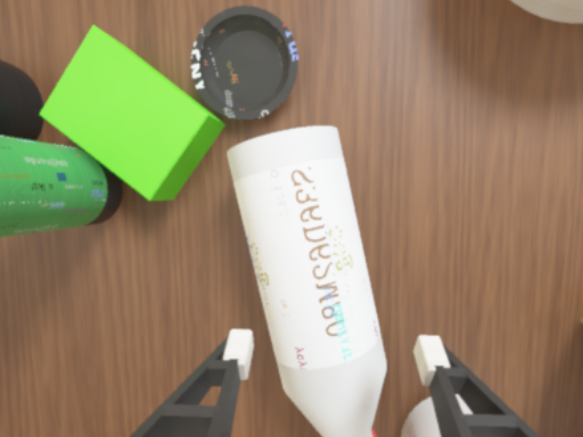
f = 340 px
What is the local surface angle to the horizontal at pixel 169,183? 89 deg
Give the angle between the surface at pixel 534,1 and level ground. 86 deg
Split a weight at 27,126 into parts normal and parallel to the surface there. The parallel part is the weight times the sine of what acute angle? 87 deg
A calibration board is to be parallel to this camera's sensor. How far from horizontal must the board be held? 9 deg
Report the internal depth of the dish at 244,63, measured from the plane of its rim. 7 millimeters
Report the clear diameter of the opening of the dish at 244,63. 52 millimeters
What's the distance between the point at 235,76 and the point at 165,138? 56 millimeters
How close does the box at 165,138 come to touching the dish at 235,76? 3 millimeters
